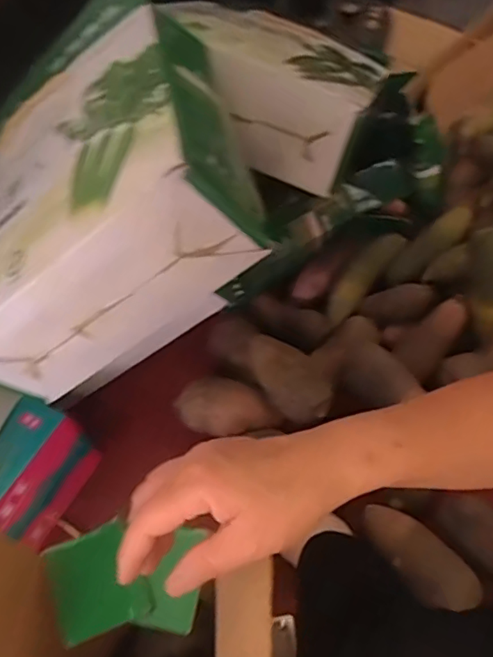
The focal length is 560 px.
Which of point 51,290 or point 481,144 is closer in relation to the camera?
point 51,290

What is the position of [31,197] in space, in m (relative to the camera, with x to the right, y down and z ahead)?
(-0.215, -0.129, 0.594)

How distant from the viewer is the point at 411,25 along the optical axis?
1.193m

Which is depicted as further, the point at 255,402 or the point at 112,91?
the point at 255,402

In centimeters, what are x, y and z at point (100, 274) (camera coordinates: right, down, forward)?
(-13.3, -4.8, 53.2)

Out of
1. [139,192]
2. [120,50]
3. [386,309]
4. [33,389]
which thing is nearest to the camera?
[139,192]

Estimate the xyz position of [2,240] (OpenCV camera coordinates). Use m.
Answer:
(-0.246, -0.086, 0.596)

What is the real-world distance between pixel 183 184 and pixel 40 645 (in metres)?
0.376

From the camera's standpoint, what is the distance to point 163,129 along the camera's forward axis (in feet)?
1.648

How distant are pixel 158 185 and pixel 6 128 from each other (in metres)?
0.338

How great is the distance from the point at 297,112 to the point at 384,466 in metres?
0.601

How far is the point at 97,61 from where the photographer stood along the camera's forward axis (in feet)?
2.055

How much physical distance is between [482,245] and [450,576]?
0.484 m

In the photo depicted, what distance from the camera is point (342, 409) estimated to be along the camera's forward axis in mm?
782

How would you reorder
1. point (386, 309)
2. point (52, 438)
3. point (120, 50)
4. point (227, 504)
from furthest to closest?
point (386, 309) → point (52, 438) → point (120, 50) → point (227, 504)

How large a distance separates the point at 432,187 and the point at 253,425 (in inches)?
20.21

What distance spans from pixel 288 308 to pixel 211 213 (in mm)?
445

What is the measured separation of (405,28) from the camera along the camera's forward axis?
3.936ft

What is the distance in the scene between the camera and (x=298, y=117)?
78.1 centimetres

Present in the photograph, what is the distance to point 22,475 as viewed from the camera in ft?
2.386

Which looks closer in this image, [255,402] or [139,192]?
[139,192]

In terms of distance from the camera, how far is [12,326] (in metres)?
0.559

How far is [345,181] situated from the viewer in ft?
2.951
